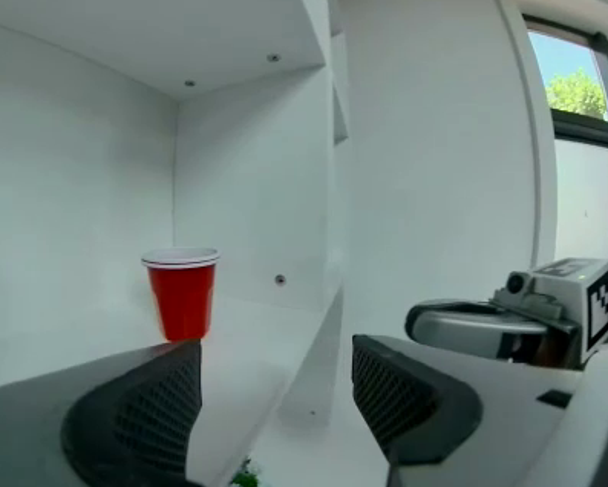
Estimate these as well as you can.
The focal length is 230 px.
**Question:** Depth ordering question: the spot at (382, 322) in front of the spot at (308, 141) relative to the camera? (yes/no)
**Answer:** no

**Question:** Find the depth of the spot at (343, 310). A rough figure will do. Answer in a sentence.
**Answer:** From the viewpoint of this photo, the spot at (343, 310) is 27 inches away.

**Question:** how far away is the spot at (261, 178) from the camera in this shot
A rough figure will do. Answer in a sentence.
**Answer:** The distance from the camera to the spot at (261, 178) comes out to 11 inches.

